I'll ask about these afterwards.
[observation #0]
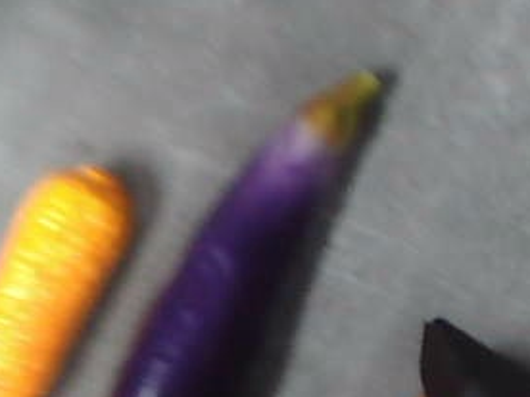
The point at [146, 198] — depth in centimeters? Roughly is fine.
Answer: 40
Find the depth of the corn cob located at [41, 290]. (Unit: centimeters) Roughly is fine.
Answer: 37
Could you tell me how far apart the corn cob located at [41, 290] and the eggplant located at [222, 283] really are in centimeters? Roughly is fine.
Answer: 9
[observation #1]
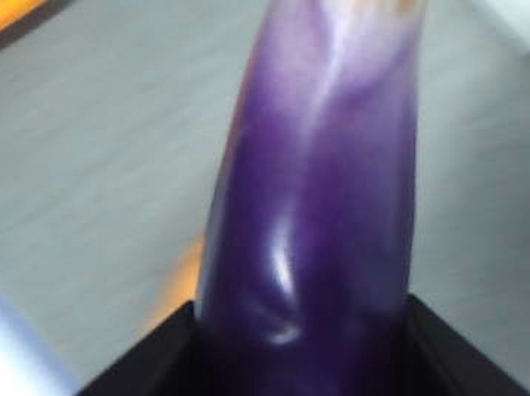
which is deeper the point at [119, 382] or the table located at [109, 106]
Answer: table located at [109, 106]
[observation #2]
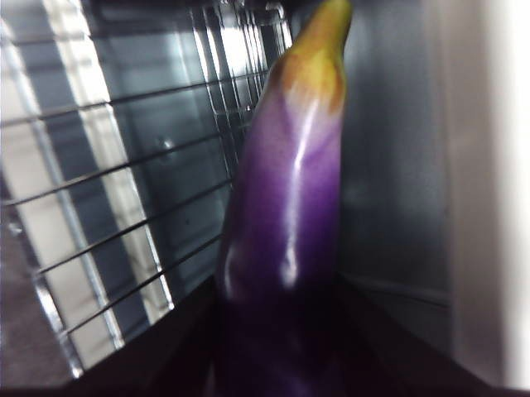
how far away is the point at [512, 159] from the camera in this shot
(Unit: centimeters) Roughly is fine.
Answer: 10
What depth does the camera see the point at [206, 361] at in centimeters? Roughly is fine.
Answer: 10
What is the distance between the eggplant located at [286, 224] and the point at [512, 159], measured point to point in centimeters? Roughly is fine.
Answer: 7
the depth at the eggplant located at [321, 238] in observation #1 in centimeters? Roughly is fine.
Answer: 9
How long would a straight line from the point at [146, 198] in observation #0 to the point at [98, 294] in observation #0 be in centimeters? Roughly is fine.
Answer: 5
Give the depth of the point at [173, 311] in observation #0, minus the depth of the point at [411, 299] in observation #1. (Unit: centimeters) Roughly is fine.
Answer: 21
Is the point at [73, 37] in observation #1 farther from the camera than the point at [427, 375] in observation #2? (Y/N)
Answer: Y
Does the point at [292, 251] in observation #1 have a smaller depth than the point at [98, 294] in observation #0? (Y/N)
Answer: Y
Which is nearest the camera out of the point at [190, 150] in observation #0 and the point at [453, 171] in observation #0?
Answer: point at [453, 171] in observation #0
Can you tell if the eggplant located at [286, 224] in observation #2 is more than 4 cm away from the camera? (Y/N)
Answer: Y
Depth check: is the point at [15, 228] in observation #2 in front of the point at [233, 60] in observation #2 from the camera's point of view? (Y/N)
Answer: Y
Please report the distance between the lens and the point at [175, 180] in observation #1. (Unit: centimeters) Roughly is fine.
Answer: 36
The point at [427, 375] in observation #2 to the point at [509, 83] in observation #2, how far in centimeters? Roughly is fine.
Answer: 8
